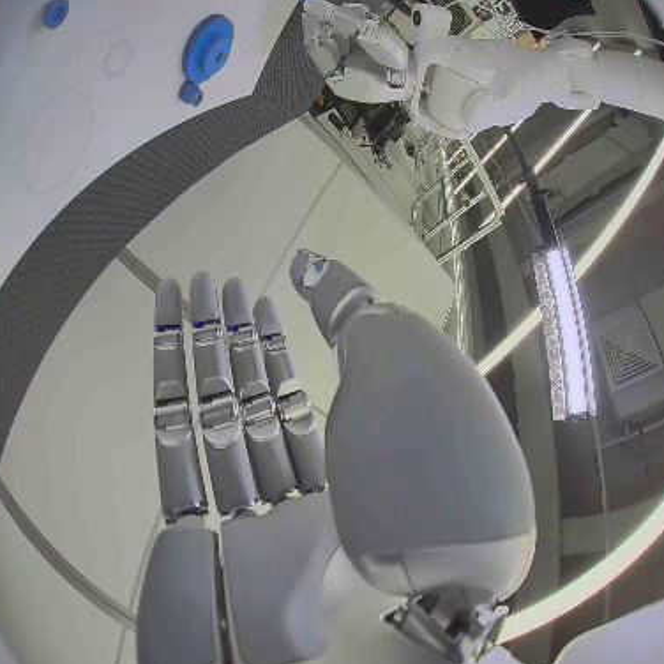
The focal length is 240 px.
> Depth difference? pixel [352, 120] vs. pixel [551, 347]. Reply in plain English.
Pixel [352, 120] is farther by 1.27m.
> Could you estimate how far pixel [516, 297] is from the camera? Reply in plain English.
About 1.99m.
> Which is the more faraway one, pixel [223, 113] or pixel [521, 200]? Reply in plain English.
Pixel [521, 200] is deeper.
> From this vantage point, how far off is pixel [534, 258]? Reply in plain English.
Maybe 0.50m.
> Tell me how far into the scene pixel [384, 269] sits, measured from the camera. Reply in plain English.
Pixel [384, 269] sits about 1.40m away.
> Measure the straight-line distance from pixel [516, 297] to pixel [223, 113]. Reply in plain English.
Roughly 2.66m in a straight line.
